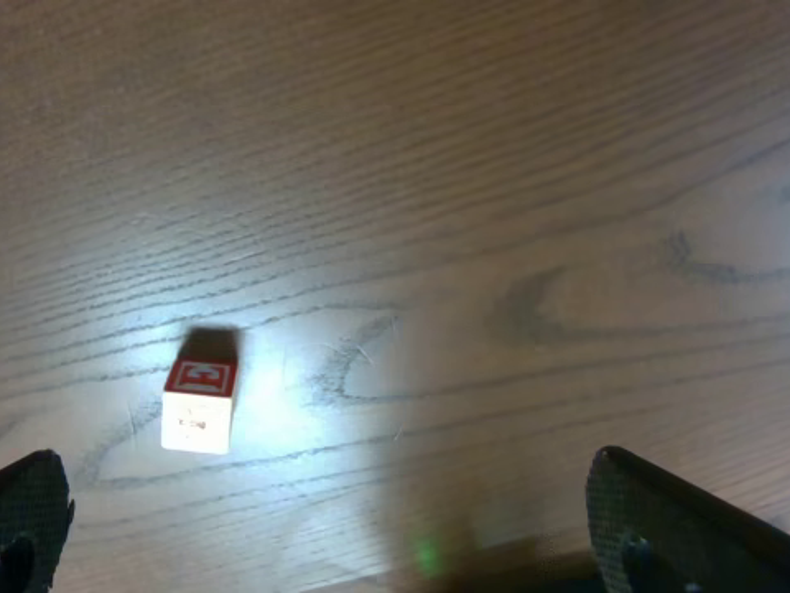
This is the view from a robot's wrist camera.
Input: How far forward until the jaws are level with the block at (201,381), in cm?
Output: 12.8 cm.
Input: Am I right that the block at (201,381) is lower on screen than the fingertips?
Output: No.
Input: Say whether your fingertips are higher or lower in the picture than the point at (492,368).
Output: Lower.
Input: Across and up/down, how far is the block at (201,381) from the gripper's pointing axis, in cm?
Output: 5.3 cm to the left, 6.3 cm down.
